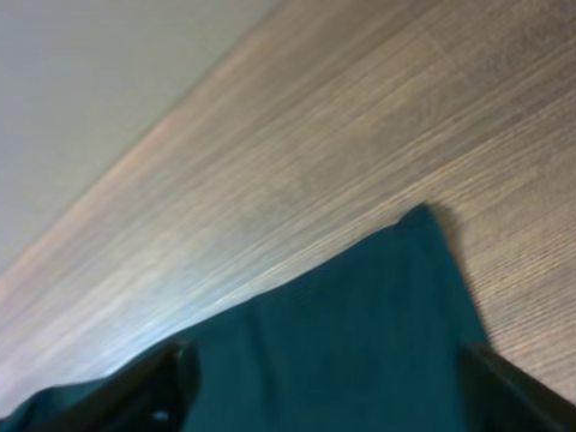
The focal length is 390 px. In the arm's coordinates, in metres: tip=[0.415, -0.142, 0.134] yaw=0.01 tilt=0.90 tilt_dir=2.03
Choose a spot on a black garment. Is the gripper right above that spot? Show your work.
Black garment: at (342, 336)
Going straight down, the gripper lands at: (453, 359)
Offset right in the image ≈ -0.068 m
Offset up in the image ≈ 0.014 m
Image right, in the arm's axes = (cos(yaw), sin(yaw)) = (cos(0.01), sin(0.01)) = (1.000, 0.010)
Image up, in the arm's axes = (-sin(yaw), cos(yaw)) = (-0.010, 1.000)
Move = offset right · image right + offset up · image up = -0.068 · (1.000, 0.010) + 0.014 · (-0.010, 1.000) = (-0.068, 0.013) m
Goal = tip + move = (0.415, -0.142) + (-0.068, 0.013) = (0.347, -0.129) m
Distance to move = √((-0.068)² + 0.013²) = 0.069 m
Lined up (within 0.02 m)? 0.069 ≥ 0.02, so no
